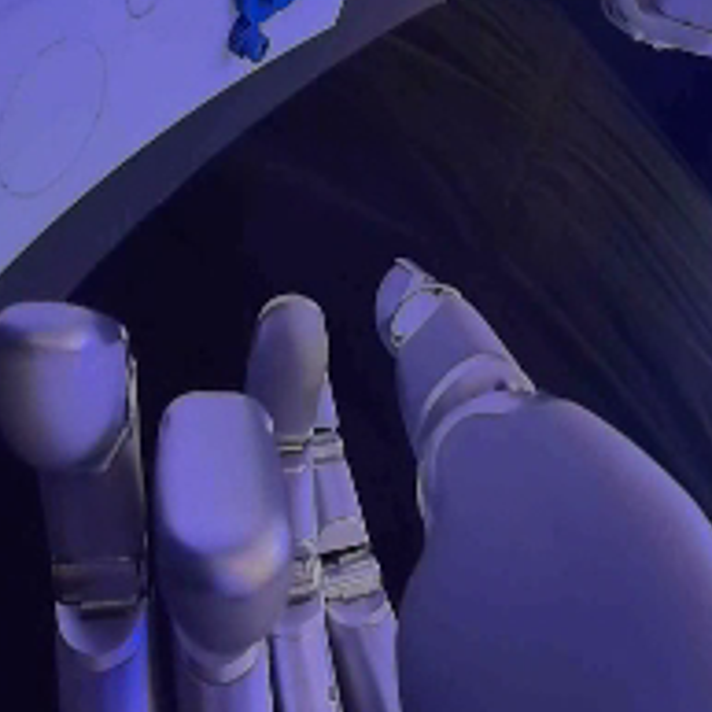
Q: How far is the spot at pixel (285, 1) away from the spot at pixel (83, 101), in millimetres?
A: ~137 millimetres
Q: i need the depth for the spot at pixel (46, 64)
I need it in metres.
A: ~0.174 metres
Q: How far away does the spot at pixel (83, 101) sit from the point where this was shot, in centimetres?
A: ~21.0 centimetres
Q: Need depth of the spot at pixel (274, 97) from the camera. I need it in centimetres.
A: ~43.9 centimetres
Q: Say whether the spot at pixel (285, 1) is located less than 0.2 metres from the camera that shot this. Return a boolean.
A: false
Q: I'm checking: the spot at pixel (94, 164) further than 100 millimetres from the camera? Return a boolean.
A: true
